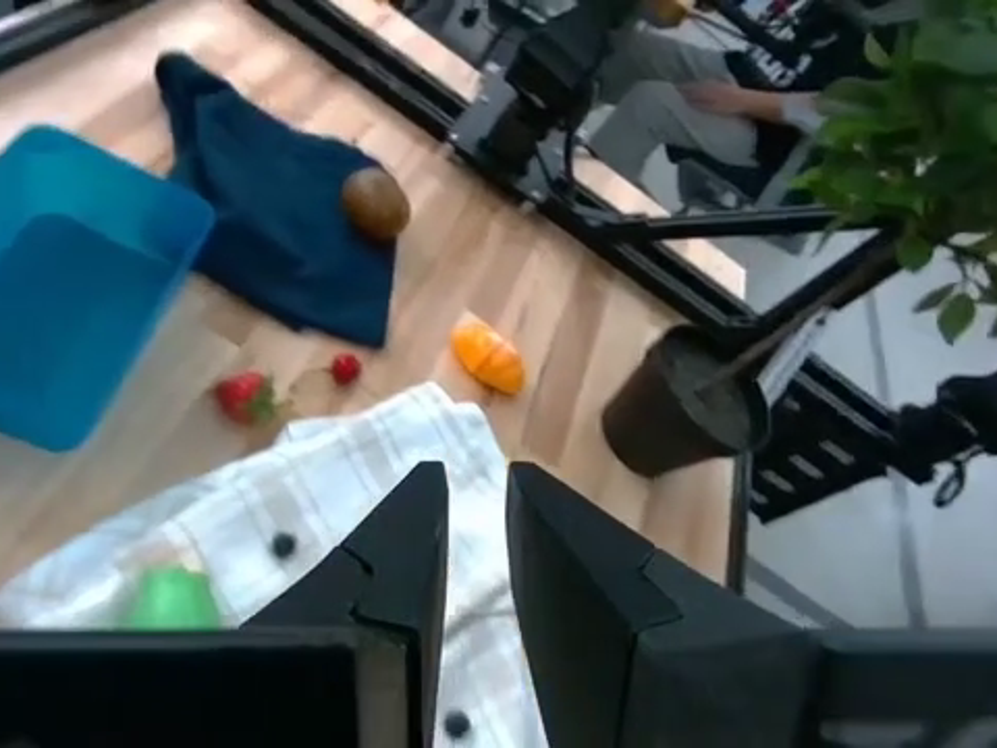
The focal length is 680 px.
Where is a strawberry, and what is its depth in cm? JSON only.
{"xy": [244, 393], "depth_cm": 44.0}
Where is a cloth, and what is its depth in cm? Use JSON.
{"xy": [285, 256], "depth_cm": 52.5}
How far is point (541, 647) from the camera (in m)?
0.086
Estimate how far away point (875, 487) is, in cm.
235.2
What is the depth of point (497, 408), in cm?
56.8
